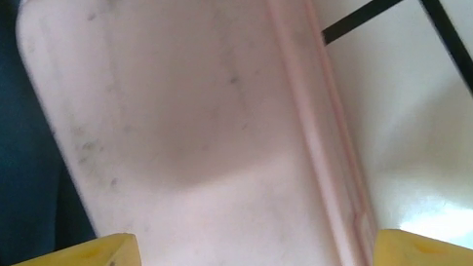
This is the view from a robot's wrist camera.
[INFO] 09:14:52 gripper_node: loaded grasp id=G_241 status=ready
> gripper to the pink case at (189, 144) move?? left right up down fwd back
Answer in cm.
left: 2, up: 2, forward: 2
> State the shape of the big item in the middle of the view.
Roughly rectangular with rounded corners
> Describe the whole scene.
A worn, pale pink object with dark scuff marks and a raised ridge along one side fills most of the view. To its right is a white surface crossed by black lines, with a bright glare near the bottom, and to its left is a dark bluish area. Yellow gripper tips show at the two bottom corners.
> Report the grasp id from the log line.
G_241
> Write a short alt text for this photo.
A close-up of a scuffed, pale pink object beside a white surface with black lines.
